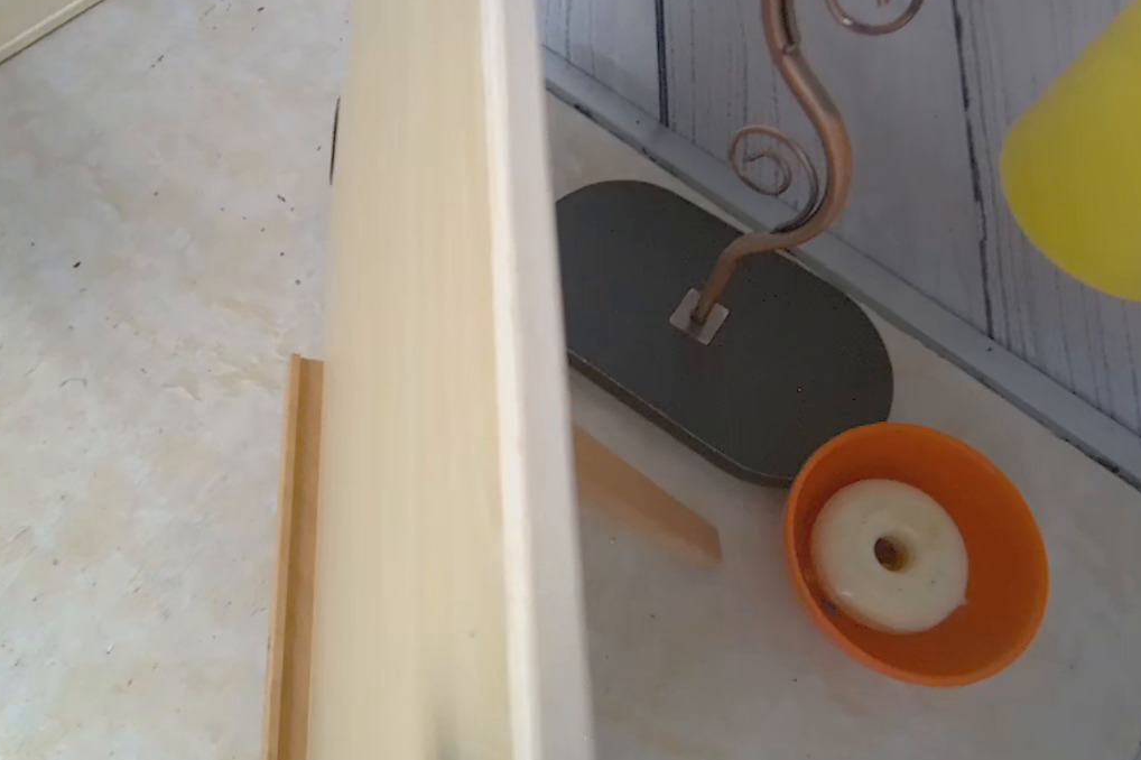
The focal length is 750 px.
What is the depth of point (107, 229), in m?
0.505
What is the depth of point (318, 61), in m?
0.542
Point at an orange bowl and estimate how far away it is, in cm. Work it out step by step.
Location: (1003, 595)
Edge pixels: (832, 639), (1000, 471)
Size in the image = √((1000 − 832)² + (639 − 471)²) = 238 px
Real size ≈ 10.5 cm
Depth = focal length × real size / size in the image = 750 × 10.5 / 238 = 33.1 cm
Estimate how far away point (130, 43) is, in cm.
56.3
